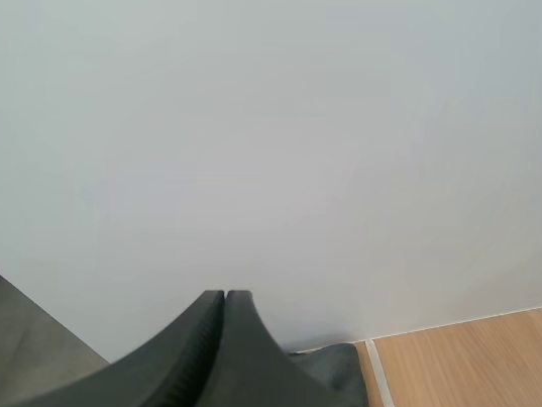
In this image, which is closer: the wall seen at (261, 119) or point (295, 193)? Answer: the wall seen at (261, 119)
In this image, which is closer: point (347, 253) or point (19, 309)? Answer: point (347, 253)
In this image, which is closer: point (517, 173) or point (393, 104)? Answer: point (393, 104)
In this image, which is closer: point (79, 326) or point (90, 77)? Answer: point (90, 77)
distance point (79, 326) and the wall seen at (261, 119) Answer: 34.0 cm
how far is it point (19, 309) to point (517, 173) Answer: 198.4 cm
